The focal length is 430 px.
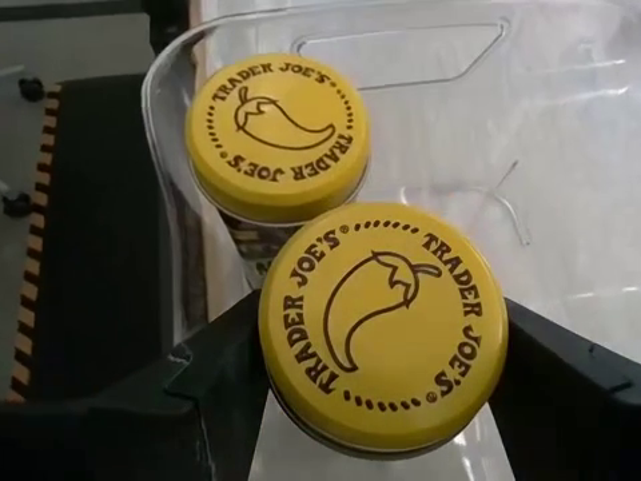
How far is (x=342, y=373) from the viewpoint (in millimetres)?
79

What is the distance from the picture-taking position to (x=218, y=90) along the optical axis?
10.8 cm

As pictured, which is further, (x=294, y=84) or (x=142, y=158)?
(x=142, y=158)

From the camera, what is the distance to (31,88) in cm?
129.4

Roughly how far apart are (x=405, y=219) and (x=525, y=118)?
0.692 ft

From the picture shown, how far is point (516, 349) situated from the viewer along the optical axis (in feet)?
0.262

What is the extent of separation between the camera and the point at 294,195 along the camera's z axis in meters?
0.097

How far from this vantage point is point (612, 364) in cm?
6.6

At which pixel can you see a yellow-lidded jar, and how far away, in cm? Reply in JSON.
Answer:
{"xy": [381, 325], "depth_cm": 8.2}

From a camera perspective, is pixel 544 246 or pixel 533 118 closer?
pixel 544 246

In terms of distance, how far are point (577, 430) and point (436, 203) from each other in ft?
0.599

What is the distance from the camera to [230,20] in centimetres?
29.0

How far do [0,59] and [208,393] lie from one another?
68.36 inches

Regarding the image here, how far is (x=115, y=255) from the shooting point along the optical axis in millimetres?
1094

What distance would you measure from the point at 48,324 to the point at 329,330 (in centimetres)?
115.3

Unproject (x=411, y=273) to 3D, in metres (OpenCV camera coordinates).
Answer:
(0.019, 0.007, 0.087)

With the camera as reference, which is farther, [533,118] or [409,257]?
[533,118]

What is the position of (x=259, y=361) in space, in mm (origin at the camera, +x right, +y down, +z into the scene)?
(-12, 24, 86)
